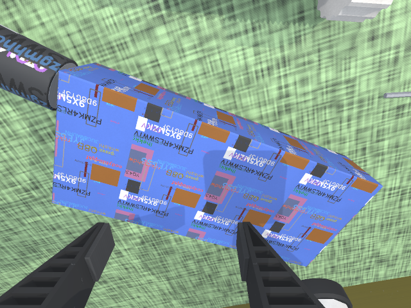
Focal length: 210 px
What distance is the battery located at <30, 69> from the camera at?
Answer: 0.112 metres.
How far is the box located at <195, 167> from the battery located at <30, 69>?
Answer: 0.102 metres.
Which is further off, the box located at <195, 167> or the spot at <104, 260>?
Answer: The box located at <195, 167>.
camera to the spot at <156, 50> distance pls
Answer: 0.136 metres.
